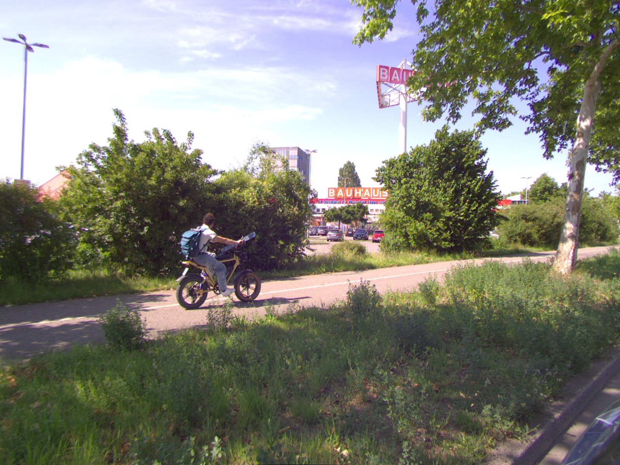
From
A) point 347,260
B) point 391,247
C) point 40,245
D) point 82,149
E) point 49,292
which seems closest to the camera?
point 49,292

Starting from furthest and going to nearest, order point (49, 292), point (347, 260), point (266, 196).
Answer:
point (347, 260) → point (266, 196) → point (49, 292)

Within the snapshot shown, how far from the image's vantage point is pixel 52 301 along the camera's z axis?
723cm

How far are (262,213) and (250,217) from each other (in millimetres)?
760

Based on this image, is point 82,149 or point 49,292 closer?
point 49,292

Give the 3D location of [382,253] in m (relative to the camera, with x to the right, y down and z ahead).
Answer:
(3.10, 0.86, 16.51)

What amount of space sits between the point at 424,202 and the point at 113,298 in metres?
15.6

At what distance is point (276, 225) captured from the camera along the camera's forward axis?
39.5 feet

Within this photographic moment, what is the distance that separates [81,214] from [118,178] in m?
2.01

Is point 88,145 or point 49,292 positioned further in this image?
point 88,145

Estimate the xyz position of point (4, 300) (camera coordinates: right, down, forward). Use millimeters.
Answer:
(-5595, 1203, 6913)

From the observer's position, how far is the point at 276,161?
12.6 meters

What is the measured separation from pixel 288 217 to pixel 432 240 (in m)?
9.66

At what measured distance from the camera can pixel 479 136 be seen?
20456mm

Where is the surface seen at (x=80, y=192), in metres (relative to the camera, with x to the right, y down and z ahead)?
(-5.88, -0.98, 9.66)

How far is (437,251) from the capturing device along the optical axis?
18.4 meters

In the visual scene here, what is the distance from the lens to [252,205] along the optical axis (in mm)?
11423

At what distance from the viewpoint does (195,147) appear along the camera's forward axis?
10427 mm

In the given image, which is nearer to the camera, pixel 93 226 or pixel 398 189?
pixel 93 226

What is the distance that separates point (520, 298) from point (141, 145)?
915cm

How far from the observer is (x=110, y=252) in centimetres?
979

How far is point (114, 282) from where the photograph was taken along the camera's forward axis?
892cm

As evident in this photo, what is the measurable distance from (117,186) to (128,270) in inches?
82.9
